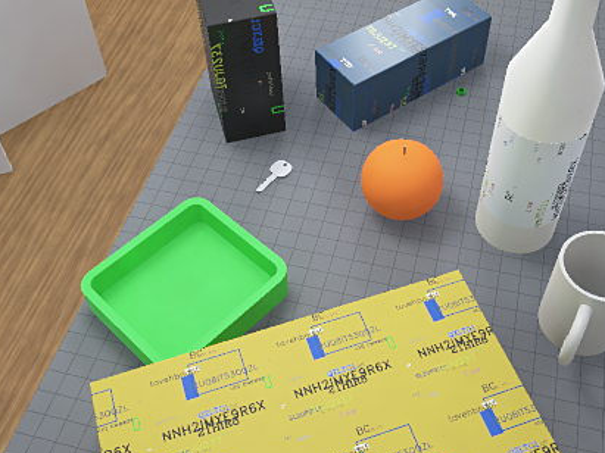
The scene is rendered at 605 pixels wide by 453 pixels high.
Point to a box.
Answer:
(242, 50)

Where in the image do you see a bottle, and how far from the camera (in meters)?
(546, 111), 0.586 meters

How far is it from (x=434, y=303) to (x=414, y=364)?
2.30 inches

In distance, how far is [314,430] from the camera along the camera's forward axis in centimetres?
57.1

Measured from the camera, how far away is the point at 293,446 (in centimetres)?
56.4

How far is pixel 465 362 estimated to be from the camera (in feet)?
1.966

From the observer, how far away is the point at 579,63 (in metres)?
0.565

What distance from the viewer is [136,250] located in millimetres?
719

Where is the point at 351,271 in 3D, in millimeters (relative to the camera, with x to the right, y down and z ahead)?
(46, 42, 725)

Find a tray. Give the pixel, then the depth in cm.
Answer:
(186,284), 71.9 cm

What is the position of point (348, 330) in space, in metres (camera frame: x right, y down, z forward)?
(0.037, 0.083, 0.621)

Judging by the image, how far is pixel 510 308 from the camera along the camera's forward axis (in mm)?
693

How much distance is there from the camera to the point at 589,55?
0.565 metres

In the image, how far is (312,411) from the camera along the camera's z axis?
580mm
